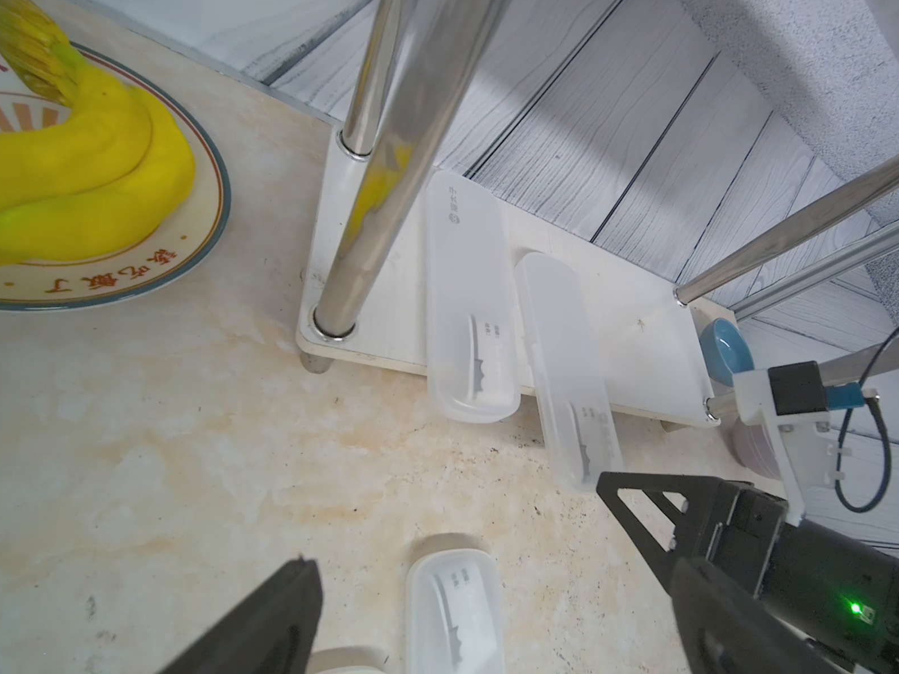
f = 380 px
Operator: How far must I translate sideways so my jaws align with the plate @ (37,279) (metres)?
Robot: 0.262 metres to the left
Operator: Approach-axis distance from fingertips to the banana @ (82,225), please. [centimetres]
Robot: ~15.2 centimetres
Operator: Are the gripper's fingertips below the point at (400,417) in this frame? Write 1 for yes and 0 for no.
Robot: 1
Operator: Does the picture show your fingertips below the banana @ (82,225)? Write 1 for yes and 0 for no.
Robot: 1
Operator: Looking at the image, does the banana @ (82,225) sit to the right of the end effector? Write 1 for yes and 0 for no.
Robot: 0
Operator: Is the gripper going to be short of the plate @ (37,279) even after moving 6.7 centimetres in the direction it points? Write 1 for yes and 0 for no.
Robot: 1
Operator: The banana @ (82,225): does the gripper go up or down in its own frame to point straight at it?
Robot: up
